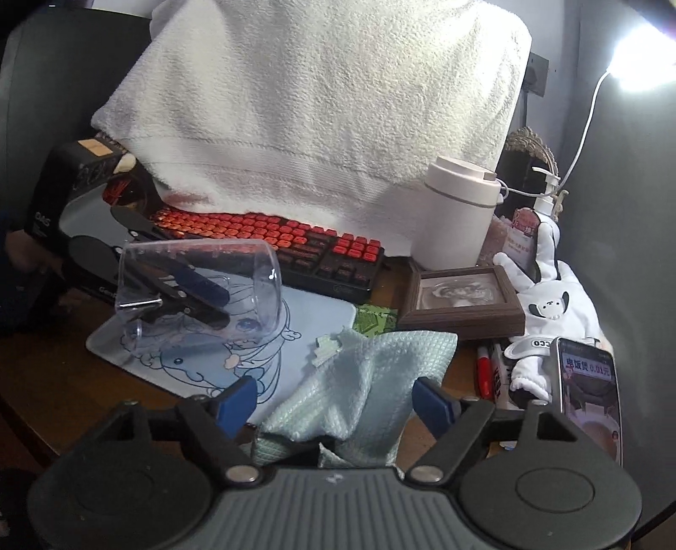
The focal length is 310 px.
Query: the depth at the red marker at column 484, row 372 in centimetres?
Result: 24.5
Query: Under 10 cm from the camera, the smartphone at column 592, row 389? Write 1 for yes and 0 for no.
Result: 0
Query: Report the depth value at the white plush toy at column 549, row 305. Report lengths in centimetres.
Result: 24.8
